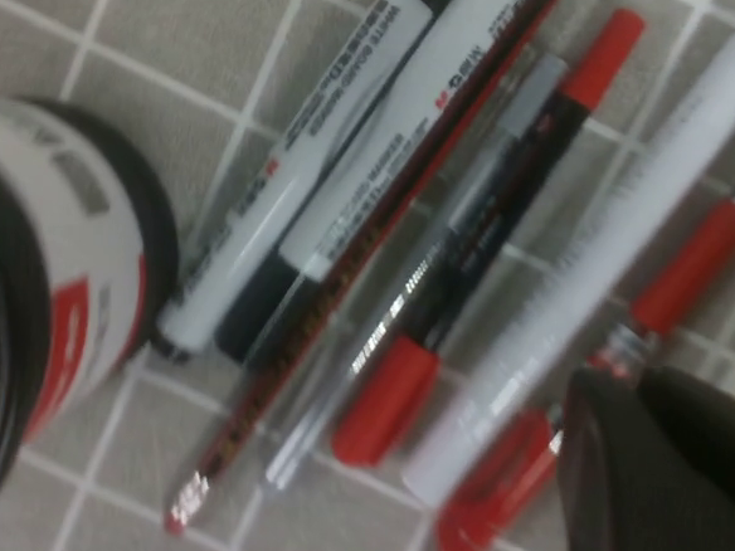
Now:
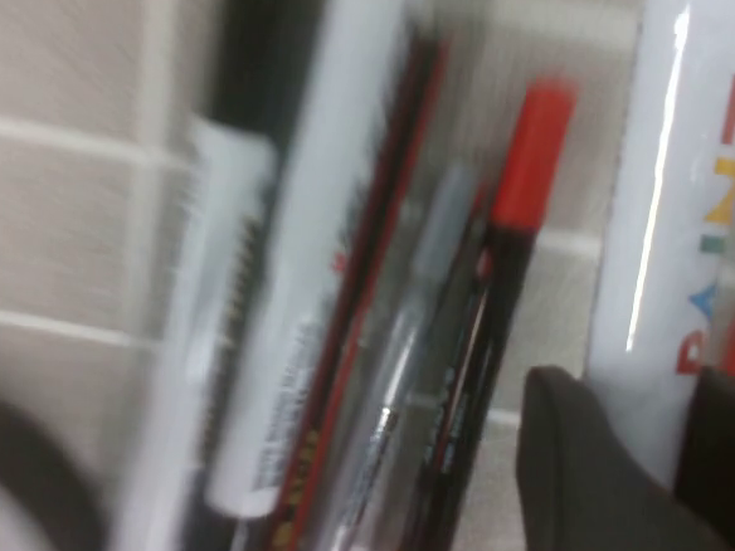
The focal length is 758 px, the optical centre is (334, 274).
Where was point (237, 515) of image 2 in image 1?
[299, 268]
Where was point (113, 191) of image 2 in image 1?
[268, 1]
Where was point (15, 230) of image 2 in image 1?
[184, 13]
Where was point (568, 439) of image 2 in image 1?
on the gripper
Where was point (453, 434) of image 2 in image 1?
[479, 245]
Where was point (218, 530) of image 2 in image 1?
[280, 278]
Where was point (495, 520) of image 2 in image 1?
[486, 337]
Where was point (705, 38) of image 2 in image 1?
out of view
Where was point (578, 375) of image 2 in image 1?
[580, 236]
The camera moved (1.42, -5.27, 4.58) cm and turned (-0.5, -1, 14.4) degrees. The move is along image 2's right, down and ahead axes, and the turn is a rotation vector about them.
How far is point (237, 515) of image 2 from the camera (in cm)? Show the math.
Same point in image 1: (299, 268)
Lens distortion: small
Corrected for the turn = (299, 268) rotated by (0.5, 1, -14.4) degrees = (311, 269)
Parallax in y = 269 - 515 = -246 px
Pixels from centre = 269 - 274 = -5 px
Depth = (focal length * move down - pixels from centre * move ahead) / parallax = (758 * (-5.27) - (-5) * 4.58) / (-246) = (-3994.66 - (-22.9)) / (-246) = -3971.76 / (-246) = 16.1 cm
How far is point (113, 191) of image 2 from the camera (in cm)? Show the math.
Same point in image 1: (268, 1)
Lens distortion: small
Corrected for the turn = (268, 1) rotated by (0.5, 1, -14.4) degrees = (214, 18)
Parallax in y = 18 - 191 = -173 px
Pixels from centre = 18 - 274 = -256 px
Depth = (focal length * move down - pixels from centre * move ahead) / parallax = (758 * (-5.27) - (-256) * 4.58) / (-173) = (-3994.66 - (-1172.48)) / (-173) = -2822.18 / (-173) = 16.3 cm
